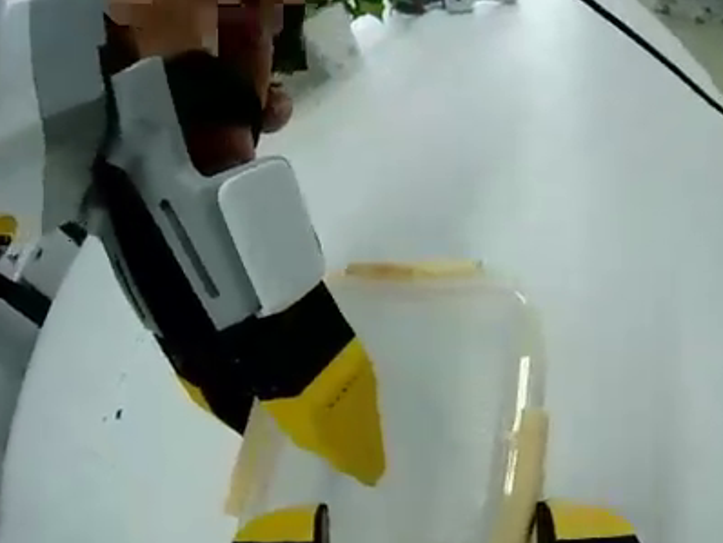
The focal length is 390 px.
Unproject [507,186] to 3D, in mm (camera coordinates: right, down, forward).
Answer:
(105, -66, 266)

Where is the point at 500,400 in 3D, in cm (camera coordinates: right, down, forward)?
(7.1, 6.6, 18.1)

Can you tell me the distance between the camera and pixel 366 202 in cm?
32.0

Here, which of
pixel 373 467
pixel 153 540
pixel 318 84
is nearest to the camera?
pixel 373 467

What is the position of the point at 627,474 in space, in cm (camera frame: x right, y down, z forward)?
(12.2, 9.2, 12.9)

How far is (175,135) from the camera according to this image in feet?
0.225

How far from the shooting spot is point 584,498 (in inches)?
5.23

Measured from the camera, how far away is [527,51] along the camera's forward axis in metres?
0.392

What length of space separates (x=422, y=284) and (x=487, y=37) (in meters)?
0.426

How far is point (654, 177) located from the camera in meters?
0.216

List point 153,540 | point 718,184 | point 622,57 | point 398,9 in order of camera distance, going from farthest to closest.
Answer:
point 398,9 > point 622,57 > point 153,540 > point 718,184

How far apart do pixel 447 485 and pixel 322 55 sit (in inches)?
22.25

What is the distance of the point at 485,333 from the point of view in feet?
0.678

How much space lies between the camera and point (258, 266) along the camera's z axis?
0.247 feet

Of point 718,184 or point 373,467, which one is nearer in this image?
point 373,467

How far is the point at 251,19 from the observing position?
0.101m

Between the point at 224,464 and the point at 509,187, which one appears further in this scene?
the point at 509,187

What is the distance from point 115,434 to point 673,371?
463 mm

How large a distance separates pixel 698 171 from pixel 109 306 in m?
0.673

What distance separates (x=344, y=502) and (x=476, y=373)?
4.06 inches

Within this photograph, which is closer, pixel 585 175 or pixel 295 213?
pixel 295 213

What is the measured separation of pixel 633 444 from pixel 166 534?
12.73 inches

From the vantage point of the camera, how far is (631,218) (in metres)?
0.206
